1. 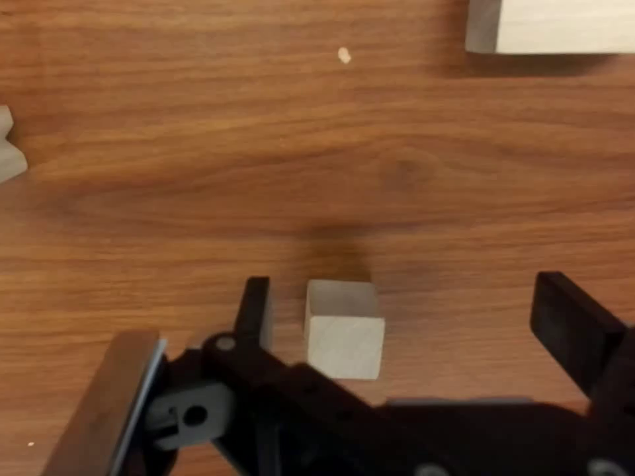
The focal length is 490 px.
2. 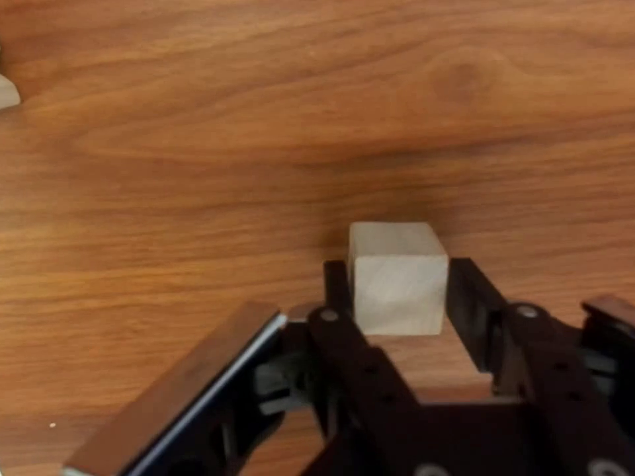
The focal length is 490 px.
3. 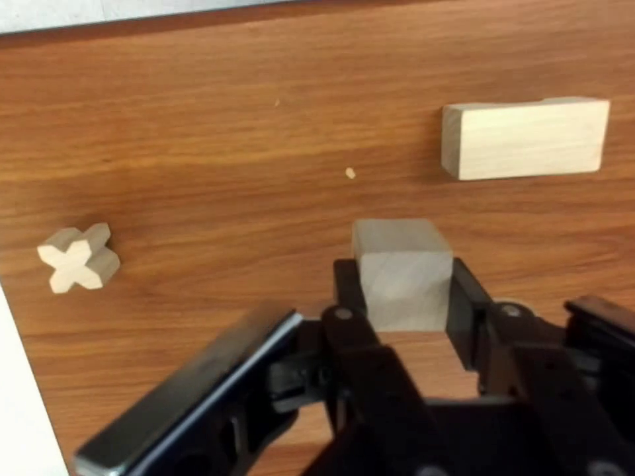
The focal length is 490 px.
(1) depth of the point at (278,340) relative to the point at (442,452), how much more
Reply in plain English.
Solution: About 3.8 cm.
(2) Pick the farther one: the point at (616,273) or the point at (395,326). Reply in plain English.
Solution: It's the point at (616,273).
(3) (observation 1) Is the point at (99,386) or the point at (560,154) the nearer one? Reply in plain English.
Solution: The closer one is the point at (99,386).
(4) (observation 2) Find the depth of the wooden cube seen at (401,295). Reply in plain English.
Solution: I'd say 14.7 cm.
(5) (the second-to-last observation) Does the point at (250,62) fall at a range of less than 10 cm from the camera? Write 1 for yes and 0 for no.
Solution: 0
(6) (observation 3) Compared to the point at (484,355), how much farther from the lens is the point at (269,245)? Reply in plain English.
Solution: Just about 11.9 cm.
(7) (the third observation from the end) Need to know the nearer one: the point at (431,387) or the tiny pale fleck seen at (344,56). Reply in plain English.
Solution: Looks like the tiny pale fleck seen at (344,56).
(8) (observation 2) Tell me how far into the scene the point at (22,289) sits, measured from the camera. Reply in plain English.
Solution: Roughly 18.7 cm.
